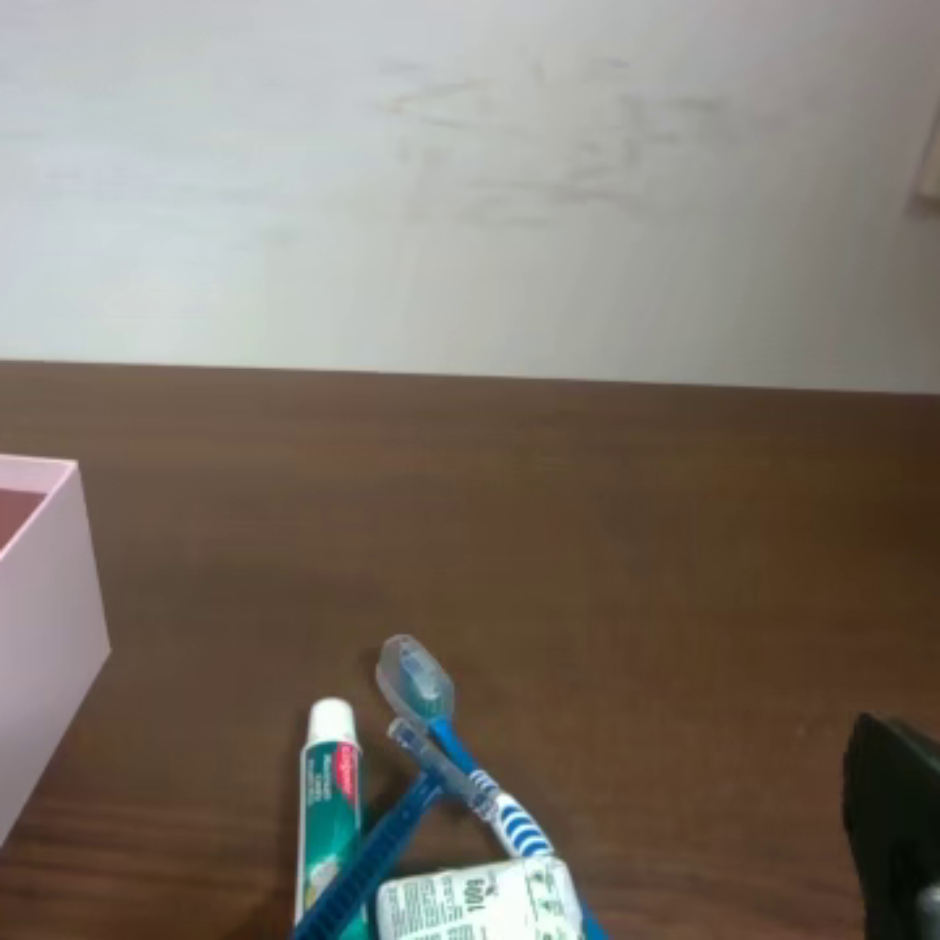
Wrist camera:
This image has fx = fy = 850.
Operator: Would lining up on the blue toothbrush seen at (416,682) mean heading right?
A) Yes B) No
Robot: A) Yes
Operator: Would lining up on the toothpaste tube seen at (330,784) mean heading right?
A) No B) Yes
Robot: A) No
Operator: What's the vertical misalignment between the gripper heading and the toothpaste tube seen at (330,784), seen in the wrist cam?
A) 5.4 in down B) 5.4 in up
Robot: A) 5.4 in down
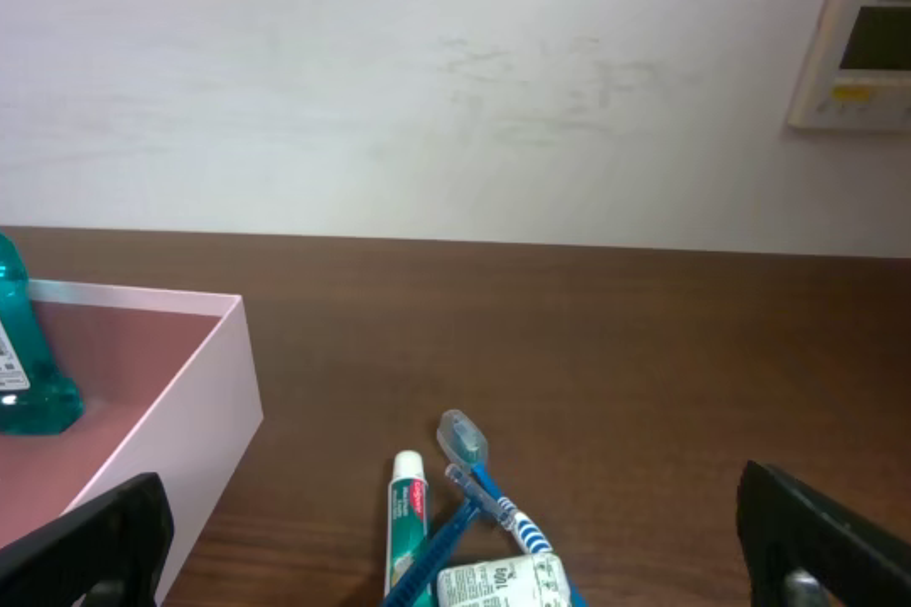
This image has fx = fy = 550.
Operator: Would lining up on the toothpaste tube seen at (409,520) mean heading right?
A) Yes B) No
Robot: B) No
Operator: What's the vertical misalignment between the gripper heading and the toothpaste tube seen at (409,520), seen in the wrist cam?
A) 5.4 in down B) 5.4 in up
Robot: A) 5.4 in down
